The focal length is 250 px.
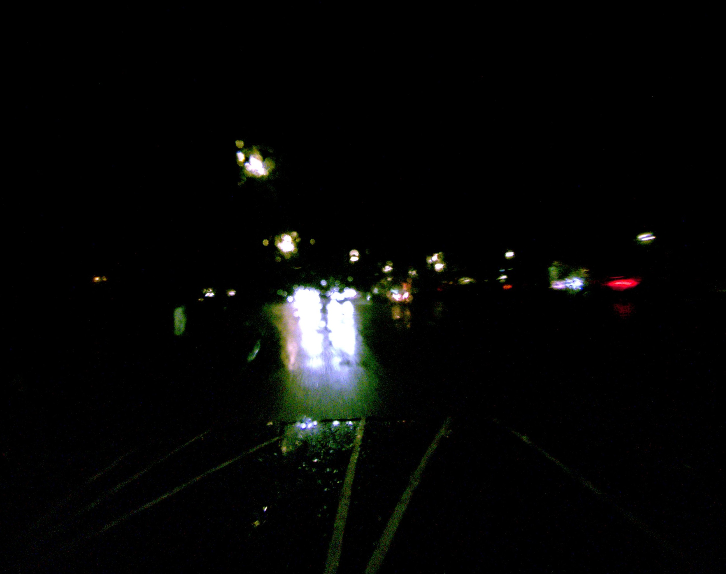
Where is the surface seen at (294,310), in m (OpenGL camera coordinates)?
(-5.76, -1.70, -20.93)

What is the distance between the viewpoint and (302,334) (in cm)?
989

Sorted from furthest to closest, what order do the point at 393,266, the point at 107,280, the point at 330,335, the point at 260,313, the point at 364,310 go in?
1. the point at 107,280
2. the point at 393,266
3. the point at 260,313
4. the point at 364,310
5. the point at 330,335

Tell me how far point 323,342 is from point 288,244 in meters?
40.9

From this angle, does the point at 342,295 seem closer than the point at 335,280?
Yes

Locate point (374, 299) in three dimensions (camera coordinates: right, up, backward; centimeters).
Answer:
(90, -80, -2220)

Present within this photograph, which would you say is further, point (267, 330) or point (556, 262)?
point (267, 330)

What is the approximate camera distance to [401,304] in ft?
67.9

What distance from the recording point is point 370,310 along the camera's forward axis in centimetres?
1737

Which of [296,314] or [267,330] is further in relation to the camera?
[296,314]

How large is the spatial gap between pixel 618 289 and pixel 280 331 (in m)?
20.0

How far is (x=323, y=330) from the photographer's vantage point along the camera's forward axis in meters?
10.5

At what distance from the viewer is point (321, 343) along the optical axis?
802 centimetres

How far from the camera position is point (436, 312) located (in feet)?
46.2

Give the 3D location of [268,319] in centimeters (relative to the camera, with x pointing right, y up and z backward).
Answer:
(-598, -183, -1594)

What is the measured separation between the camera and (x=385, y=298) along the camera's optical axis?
68.4 ft

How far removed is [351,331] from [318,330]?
166 cm

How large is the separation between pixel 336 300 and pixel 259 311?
11401 millimetres

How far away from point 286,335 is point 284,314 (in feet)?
28.9

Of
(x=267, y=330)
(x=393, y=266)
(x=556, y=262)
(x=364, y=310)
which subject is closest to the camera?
(x=556, y=262)

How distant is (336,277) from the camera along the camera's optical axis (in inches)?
2629

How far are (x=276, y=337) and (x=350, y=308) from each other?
1042 cm

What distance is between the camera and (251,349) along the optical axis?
285 inches
